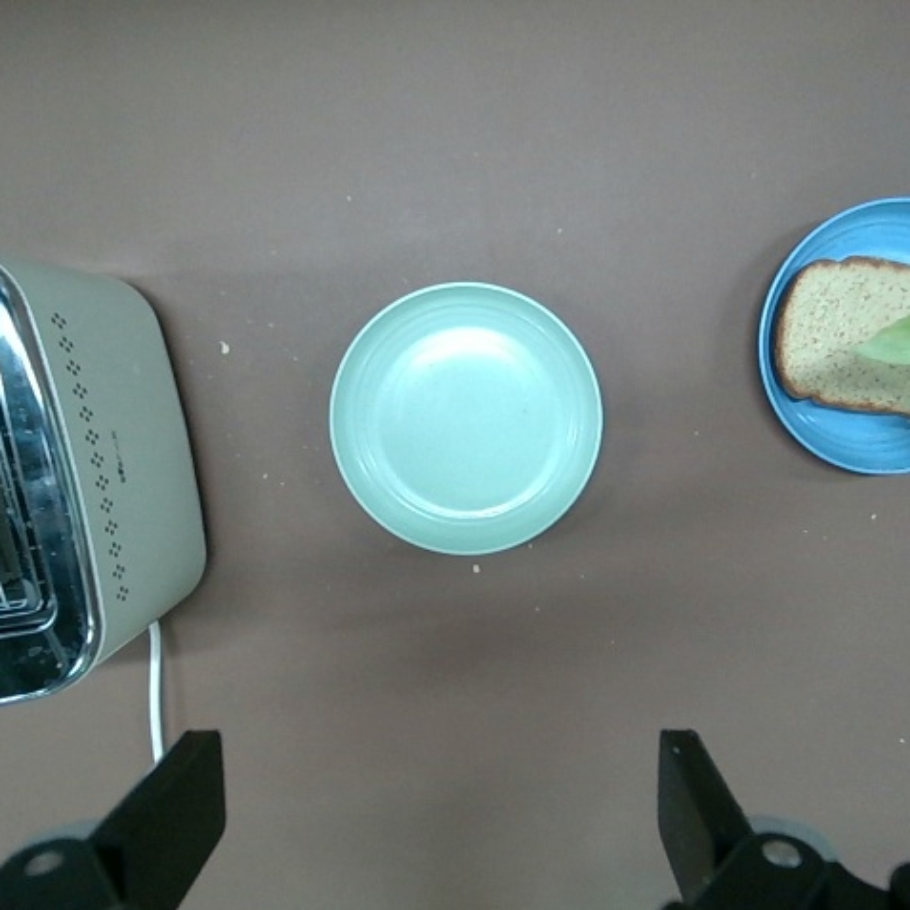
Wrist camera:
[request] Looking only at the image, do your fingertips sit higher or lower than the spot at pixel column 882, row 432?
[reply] lower
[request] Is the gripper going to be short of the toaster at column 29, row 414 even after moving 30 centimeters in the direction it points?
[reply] no
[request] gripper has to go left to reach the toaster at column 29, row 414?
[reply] yes
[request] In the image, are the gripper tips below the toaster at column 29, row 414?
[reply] yes
